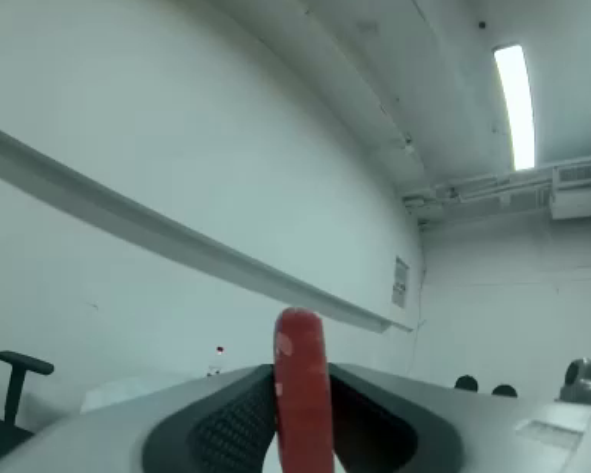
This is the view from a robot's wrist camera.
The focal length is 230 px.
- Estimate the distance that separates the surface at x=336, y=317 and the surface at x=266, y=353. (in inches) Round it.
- ~33 inches
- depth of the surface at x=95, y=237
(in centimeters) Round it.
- ~90 centimeters
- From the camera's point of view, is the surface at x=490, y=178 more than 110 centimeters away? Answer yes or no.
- yes
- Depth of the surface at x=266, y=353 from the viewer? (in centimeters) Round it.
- ~147 centimeters
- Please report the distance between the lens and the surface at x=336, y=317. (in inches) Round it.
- ~81 inches
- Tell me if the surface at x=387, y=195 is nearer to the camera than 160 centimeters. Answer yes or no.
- no
